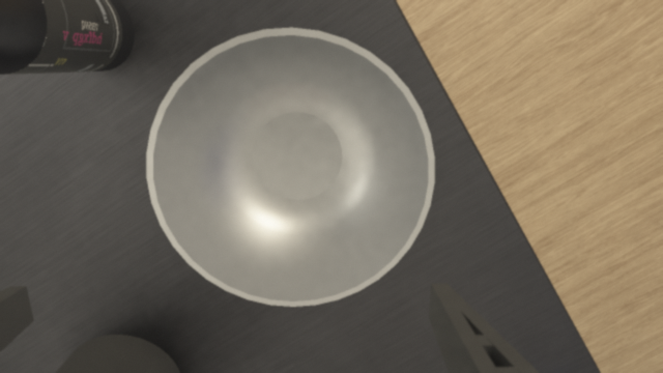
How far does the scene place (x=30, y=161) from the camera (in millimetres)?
244

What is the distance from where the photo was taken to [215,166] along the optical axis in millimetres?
235

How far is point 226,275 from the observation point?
8.47 inches

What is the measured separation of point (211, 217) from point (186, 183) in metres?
0.024

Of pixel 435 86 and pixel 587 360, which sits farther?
pixel 587 360

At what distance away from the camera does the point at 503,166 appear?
3.522ft

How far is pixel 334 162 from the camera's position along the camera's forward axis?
0.809ft

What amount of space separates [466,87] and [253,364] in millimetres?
899

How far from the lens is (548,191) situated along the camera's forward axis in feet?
3.600

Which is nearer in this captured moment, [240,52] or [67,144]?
[240,52]

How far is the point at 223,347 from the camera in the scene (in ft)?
0.935

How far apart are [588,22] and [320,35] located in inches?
41.80

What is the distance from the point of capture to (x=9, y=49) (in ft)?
0.465

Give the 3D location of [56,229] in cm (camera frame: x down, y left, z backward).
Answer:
(2.7, 17.1, -25.7)

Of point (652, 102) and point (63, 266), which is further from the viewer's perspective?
point (652, 102)

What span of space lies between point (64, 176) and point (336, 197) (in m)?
0.163

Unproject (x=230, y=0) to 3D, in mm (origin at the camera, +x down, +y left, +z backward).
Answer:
(-101, 55, -224)

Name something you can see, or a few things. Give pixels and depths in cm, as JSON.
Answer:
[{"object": "bowl", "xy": [290, 167], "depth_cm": 24.7}, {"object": "bottle", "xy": [63, 35], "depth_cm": 16.5}]
